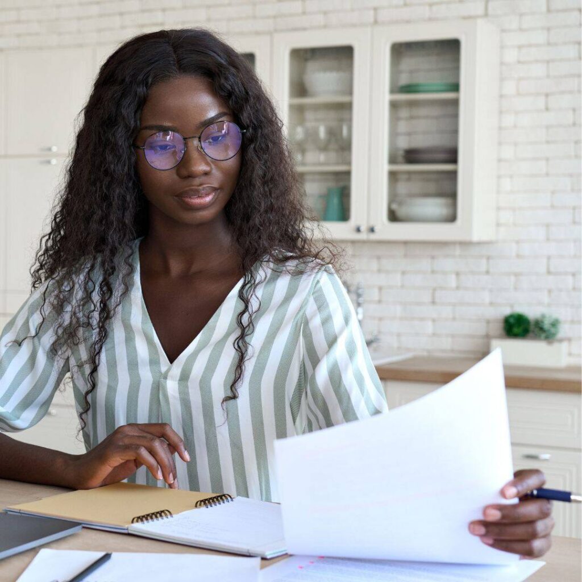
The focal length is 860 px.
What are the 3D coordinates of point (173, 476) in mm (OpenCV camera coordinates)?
(-182, 286, 1324)

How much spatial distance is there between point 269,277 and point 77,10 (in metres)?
3.33

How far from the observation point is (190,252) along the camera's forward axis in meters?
1.70

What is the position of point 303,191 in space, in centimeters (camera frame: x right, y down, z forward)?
(3, -22, 192)

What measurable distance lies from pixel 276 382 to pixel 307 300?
16 cm

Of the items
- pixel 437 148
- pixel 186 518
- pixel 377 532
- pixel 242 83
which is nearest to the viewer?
pixel 377 532

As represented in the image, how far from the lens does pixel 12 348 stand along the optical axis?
1709mm

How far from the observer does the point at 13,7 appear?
15.1 feet

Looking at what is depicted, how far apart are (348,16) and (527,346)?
1693 millimetres

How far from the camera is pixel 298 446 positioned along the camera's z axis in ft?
2.96

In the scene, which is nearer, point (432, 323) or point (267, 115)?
point (267, 115)

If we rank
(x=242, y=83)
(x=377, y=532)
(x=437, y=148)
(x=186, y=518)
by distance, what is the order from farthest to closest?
(x=437, y=148) > (x=242, y=83) > (x=186, y=518) > (x=377, y=532)

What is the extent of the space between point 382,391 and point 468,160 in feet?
7.46

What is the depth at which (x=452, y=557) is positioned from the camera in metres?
1.03

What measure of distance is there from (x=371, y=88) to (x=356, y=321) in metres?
2.37

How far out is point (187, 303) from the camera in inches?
65.3

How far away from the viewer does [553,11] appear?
369 centimetres

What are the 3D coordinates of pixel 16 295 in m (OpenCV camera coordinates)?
(-1.39, 0.02, 4.32)

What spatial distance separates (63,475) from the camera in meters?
1.41

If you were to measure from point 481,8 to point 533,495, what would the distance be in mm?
3147

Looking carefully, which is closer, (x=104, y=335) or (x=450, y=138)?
(x=104, y=335)

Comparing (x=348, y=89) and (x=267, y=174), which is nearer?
(x=267, y=174)

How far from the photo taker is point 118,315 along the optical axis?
1.69m
